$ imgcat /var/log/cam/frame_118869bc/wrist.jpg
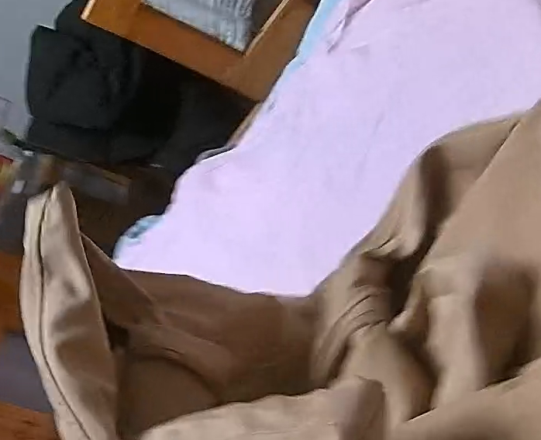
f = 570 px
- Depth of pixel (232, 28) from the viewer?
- 103.3 cm
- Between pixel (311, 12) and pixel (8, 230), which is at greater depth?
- pixel (8, 230)
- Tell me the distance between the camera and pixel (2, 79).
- 241.0 cm
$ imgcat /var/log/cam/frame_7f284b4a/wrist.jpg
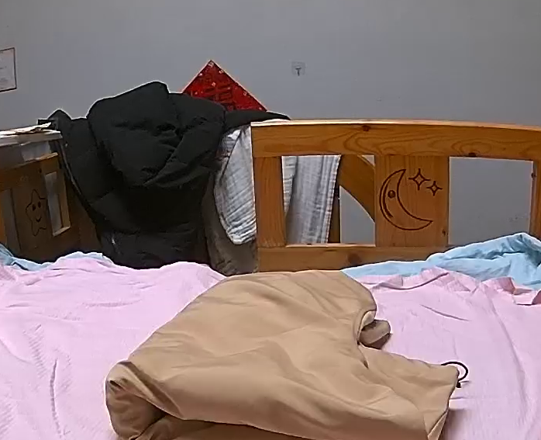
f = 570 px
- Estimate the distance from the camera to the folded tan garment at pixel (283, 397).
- 41.5 cm
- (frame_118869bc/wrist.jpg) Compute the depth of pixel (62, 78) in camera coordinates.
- 99.4 cm
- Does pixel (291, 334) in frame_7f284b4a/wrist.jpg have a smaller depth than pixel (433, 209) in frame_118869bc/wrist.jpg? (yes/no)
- no
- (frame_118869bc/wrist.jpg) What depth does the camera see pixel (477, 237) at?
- 26.4 cm
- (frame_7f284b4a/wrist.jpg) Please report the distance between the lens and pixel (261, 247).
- 93.1 cm
